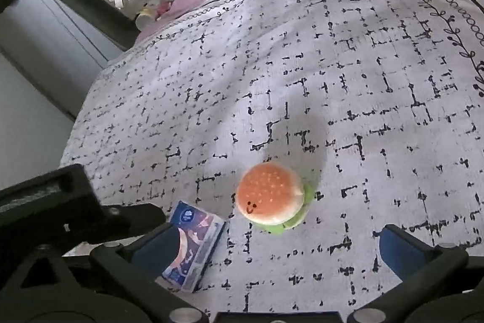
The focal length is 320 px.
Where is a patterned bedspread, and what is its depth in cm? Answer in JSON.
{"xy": [364, 65], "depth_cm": 29.7}
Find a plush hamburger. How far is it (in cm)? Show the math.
Location: (272, 196)
Endpoints: (258, 224), (289, 169)
Apparent span = sqrt((289 - 258)**2 + (224 - 169)**2) = 63 px
Real span ~ 4.7 cm
Distance = focal length * real span / apparent span = 320 * 4.7 / 63 = 23.9 cm
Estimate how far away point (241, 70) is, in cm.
39.2
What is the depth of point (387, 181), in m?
0.224
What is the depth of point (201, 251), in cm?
24.4
